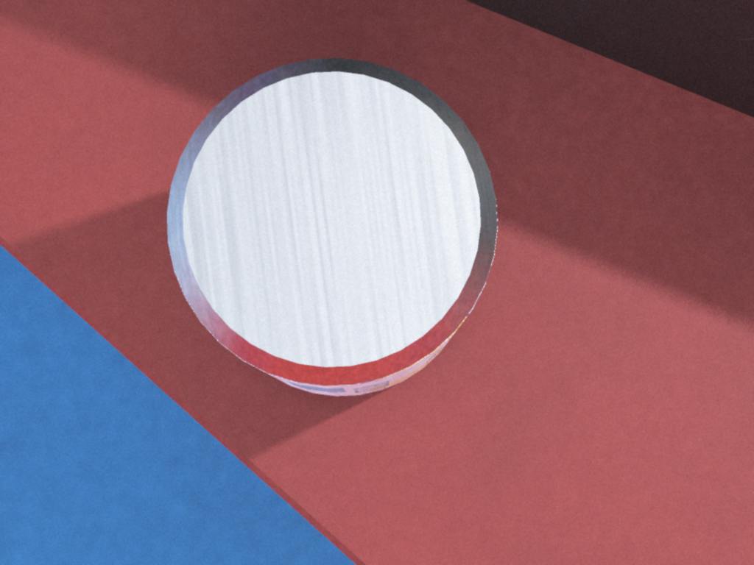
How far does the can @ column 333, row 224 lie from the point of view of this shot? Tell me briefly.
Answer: About 374 millimeters.
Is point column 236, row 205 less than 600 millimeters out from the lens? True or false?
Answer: true
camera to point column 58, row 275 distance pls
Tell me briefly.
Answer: 484 millimeters or so.
